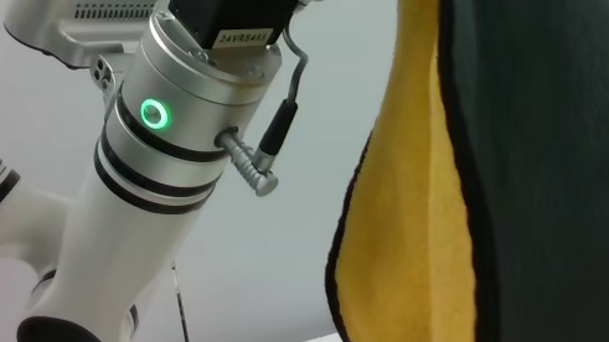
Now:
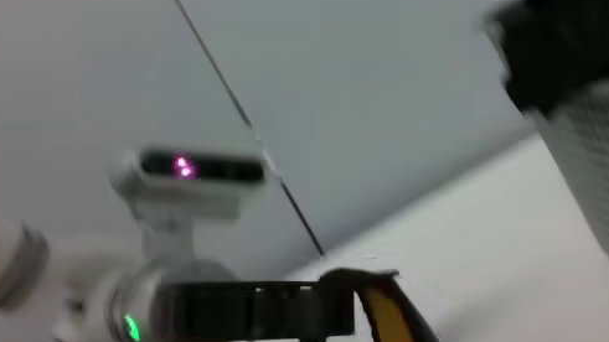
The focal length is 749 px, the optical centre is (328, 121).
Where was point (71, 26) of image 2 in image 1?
[17, 50]
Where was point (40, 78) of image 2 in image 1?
out of view
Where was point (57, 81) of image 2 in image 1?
out of view
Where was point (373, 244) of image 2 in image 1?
out of view
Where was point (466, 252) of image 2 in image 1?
out of view
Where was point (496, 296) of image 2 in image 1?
out of view
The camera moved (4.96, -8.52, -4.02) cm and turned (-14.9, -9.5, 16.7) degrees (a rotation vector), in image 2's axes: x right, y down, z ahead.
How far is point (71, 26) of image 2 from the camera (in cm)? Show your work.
In image 1: (17, 50)
Lens distortion: small
Corrected for the turn = (17, 50) rotated by (14.9, 9.5, -16.7) degrees = (108, -68)
Shift in y = -68 - 26 = -94 px
Pixels from centre = -68 - 121 = -189 px
Depth = (focal length * move down - pixels from centre * move ahead) / shift = (749 * (-8.52) - (-189) * (-4.02)) / (-94) = (-6381.48 - 759.78) / (-94) = -7141.26 / (-94) = 76.0 cm
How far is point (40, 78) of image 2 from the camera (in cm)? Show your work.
In image 1: out of view, so can't triangulate
Estimated depth ~ 75.4 cm
